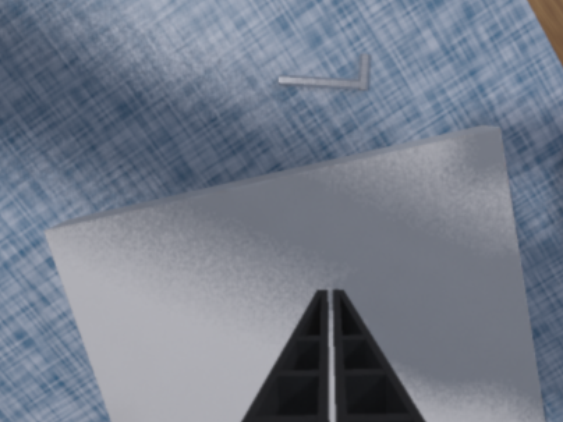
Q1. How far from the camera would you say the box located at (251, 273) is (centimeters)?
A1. about 21.3 centimeters

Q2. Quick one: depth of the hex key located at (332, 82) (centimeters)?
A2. about 21.0 centimeters

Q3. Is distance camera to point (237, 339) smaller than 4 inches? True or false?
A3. false

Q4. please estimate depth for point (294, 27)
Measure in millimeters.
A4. about 210 millimeters

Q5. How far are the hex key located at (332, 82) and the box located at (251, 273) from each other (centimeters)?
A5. about 9.0 centimeters

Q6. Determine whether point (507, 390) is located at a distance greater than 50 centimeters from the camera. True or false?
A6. false

